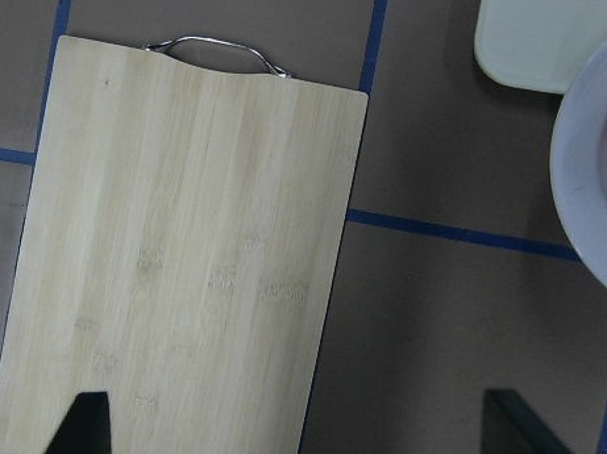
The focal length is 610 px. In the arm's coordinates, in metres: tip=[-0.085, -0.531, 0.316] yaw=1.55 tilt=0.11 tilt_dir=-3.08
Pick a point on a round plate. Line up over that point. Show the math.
Round plate: pixel (606, 188)
Spot straight below the gripper: (266, 259)
Error right in the picture ≈ 0.247 m
Error up in the picture ≈ 0.050 m
Picture right, in the arm's axes = (cos(yaw), sin(yaw)) = (cos(1.55), sin(1.55)) = (0.021, 1.000)
Picture up, in the arm's axes = (-sin(yaw), cos(yaw)) = (-1.000, 0.021)
Move = error right × picture right + error up × picture up = 0.247 × (0.021, 1.000) + 0.050 × (-1.000, 0.021) = (-0.045, 0.248) m
New position = tip + move = (-0.085, -0.531) + (-0.045, 0.248) = (-0.130, -0.283) m
Length of the move = √((-0.045)² + 0.248²) = 0.252 m
Lined up already (within 0.02 m)? 0.252 ≥ 0.02, so no
